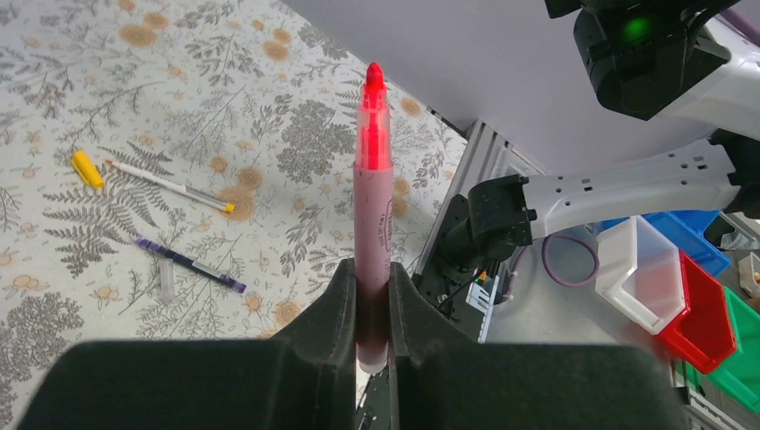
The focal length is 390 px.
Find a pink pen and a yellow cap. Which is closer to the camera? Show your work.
Pink pen: at (373, 166), depth ~ 10.1 cm
Yellow cap: at (85, 169), depth ~ 38.2 cm
Comparison: 10.1 < 38.2
Answer: pink pen
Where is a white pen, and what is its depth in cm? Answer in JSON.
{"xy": [196, 194], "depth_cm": 42.3}
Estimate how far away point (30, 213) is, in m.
0.352
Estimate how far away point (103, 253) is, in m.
0.364
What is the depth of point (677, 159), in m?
0.394
